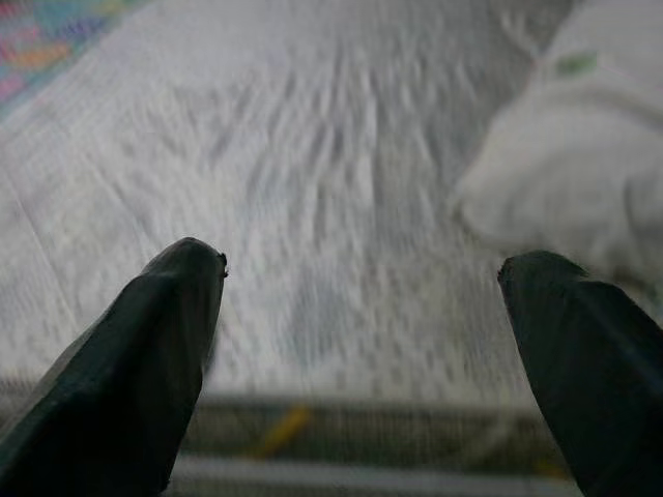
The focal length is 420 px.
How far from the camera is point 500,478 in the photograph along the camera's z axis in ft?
1.05

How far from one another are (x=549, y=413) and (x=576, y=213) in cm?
30.8

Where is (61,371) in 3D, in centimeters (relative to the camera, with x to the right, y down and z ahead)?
(-3.7, 1.7, 5.8)

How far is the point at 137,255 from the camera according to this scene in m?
0.46

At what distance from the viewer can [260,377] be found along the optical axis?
0.34m

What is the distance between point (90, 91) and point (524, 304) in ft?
3.06

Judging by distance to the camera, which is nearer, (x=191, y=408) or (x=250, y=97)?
(x=191, y=408)

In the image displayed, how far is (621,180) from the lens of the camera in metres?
0.31

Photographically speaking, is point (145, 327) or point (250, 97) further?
point (250, 97)

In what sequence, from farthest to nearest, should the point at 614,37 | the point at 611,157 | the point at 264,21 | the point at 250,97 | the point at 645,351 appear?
the point at 264,21
the point at 250,97
the point at 614,37
the point at 611,157
the point at 645,351

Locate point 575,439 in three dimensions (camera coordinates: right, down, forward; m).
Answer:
(0.044, 0.035, 0.076)

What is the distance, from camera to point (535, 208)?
1.195 ft

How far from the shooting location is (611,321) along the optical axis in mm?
67

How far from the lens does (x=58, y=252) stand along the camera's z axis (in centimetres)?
47.7

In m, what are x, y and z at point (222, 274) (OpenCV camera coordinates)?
(-0.027, 0.007, 0.104)

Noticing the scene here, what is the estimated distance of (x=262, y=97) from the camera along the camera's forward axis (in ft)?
2.29

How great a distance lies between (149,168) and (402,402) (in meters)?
0.46

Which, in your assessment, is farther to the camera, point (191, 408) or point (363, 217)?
point (363, 217)

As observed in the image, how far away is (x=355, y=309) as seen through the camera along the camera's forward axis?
1.219 feet

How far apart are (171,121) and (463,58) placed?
50.3 cm

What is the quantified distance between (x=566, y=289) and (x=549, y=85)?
14.65 inches

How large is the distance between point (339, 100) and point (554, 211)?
1.320 feet

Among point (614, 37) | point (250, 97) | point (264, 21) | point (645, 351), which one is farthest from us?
point (264, 21)
